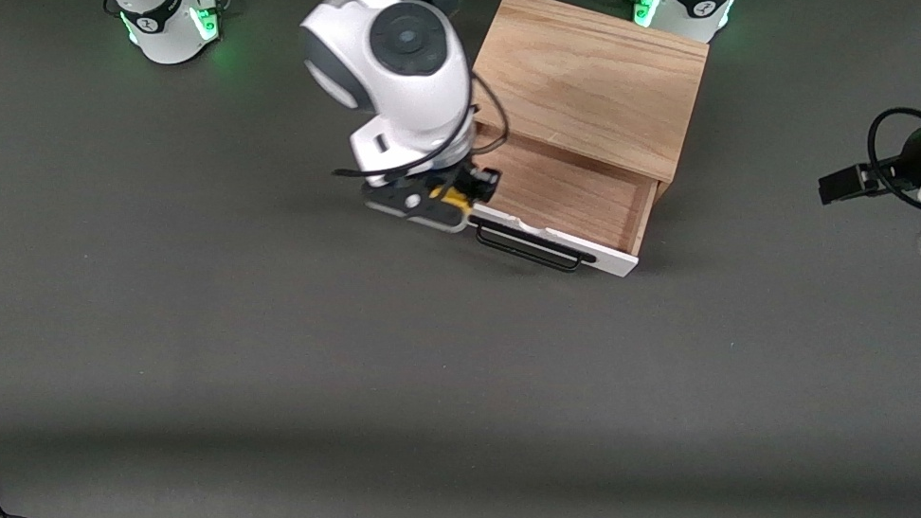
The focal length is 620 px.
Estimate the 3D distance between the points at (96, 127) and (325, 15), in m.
0.854
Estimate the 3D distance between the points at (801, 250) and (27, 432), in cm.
134.4
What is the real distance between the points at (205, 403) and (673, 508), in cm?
75.9
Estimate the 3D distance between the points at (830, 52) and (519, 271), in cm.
77.3
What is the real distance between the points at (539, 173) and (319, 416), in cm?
53.7
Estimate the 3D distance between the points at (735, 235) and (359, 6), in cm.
84.3
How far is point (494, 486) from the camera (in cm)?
96.5
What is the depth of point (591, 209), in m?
0.984
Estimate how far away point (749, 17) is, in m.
1.244
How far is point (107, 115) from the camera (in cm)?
123.3
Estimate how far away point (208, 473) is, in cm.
98.7
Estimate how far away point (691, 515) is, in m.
0.937
